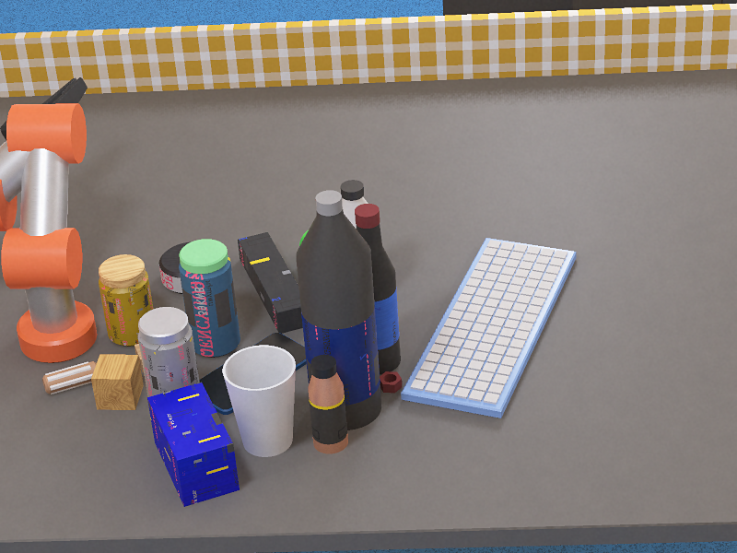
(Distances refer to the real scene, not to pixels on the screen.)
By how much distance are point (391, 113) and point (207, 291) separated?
670 mm

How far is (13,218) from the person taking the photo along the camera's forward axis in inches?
90.30

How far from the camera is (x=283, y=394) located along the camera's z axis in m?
2.054

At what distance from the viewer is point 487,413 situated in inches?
84.34

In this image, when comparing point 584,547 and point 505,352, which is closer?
point 505,352

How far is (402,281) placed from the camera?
2.392m

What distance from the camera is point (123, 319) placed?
7.461ft

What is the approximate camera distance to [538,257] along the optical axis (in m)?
2.390

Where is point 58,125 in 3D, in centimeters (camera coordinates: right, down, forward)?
(-39.6, -19.2, 222.9)

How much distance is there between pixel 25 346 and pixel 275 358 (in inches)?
15.05

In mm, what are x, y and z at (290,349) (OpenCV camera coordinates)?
(-101, 95, 2267)

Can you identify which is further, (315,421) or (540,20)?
(540,20)

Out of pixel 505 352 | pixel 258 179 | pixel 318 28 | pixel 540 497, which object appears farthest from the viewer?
pixel 318 28

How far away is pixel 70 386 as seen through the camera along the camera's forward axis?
2230mm

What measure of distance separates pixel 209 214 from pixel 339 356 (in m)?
0.556

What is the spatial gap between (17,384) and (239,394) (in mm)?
366

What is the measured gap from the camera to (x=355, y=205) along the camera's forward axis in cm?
226.3
